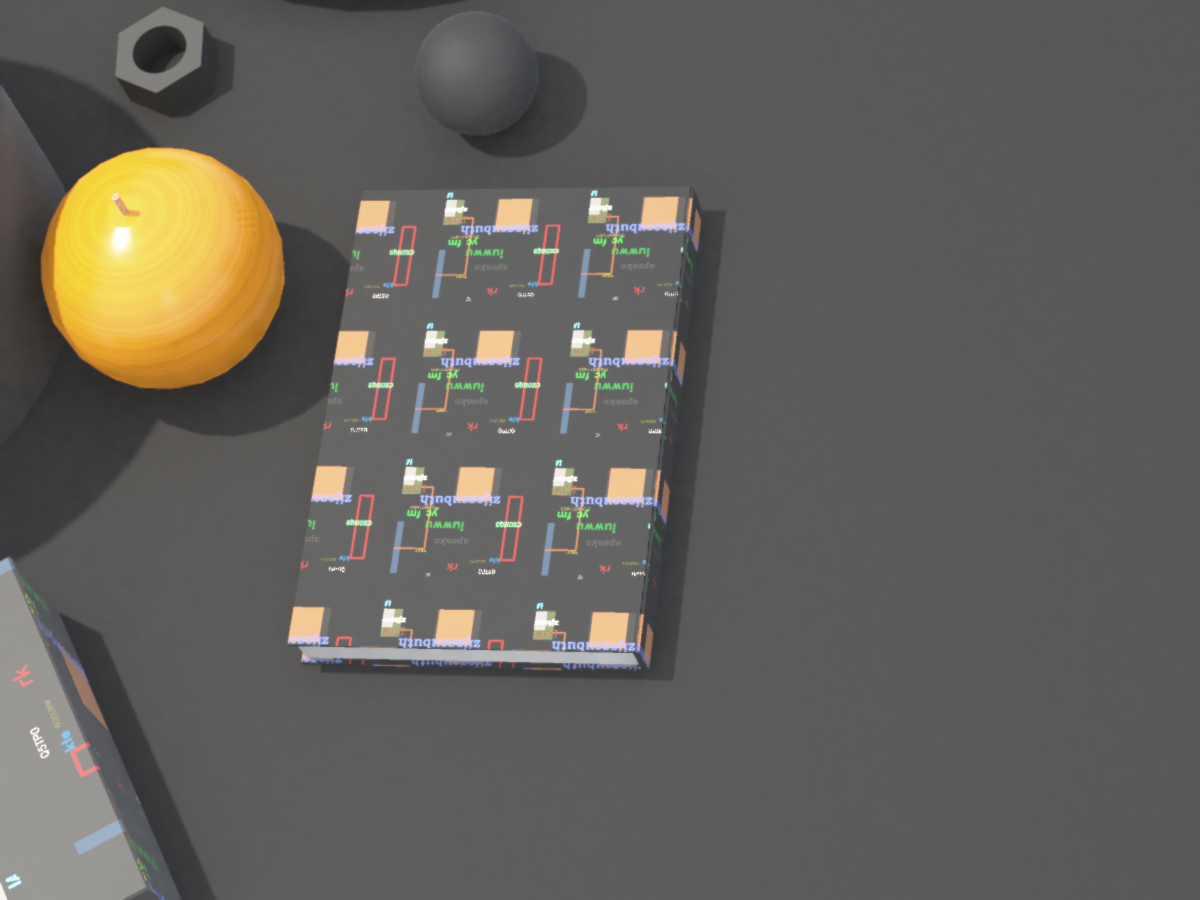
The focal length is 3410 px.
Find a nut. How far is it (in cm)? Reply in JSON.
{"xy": [157, 44], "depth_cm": 123.5}
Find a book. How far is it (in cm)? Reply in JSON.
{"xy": [500, 430], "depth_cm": 112.2}
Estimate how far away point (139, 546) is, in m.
1.151
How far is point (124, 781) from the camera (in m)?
1.098
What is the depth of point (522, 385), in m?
1.128
